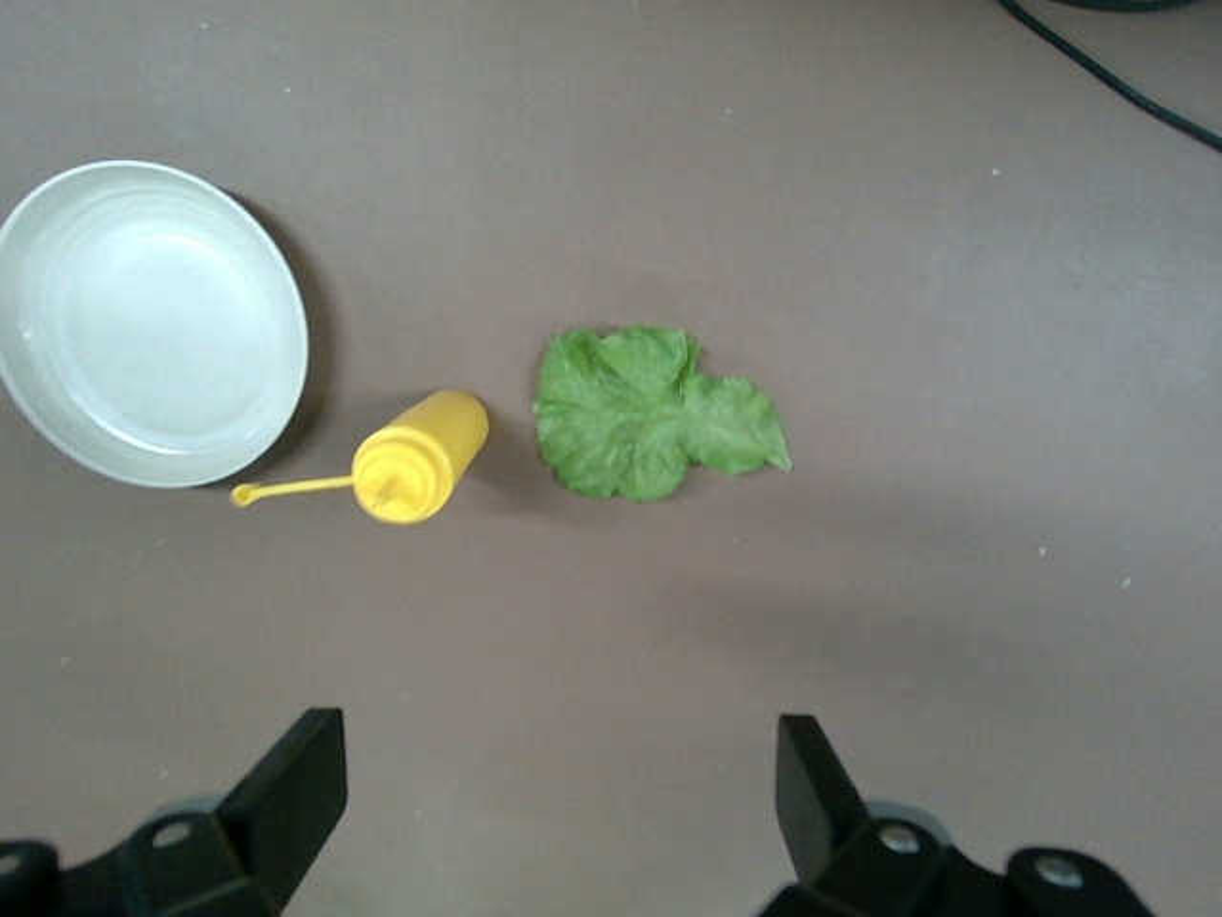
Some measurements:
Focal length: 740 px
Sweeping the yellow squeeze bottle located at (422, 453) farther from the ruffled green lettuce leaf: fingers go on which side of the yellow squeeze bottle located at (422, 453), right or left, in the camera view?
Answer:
right
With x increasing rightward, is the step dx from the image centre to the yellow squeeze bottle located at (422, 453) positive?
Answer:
no
